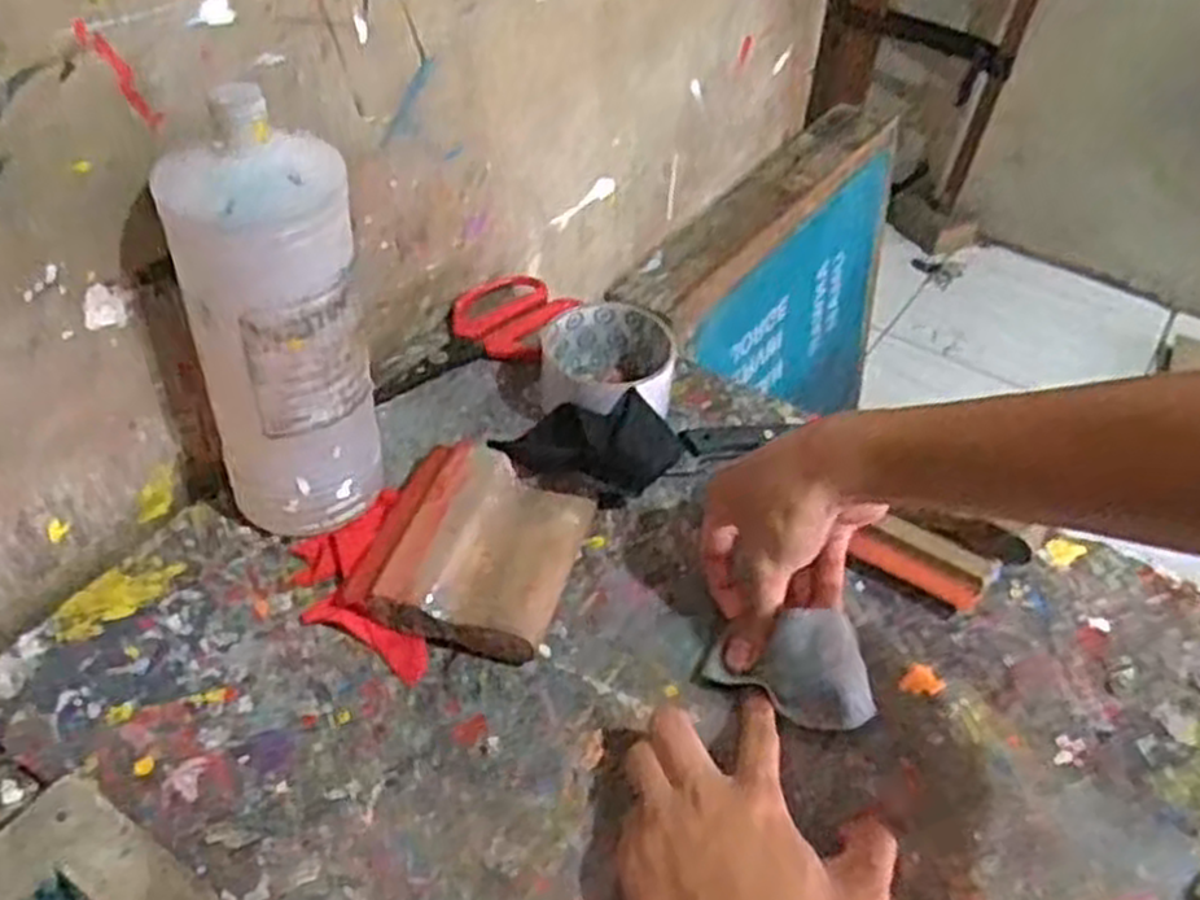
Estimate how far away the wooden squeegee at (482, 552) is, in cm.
55.6
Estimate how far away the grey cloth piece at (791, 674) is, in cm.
51.4
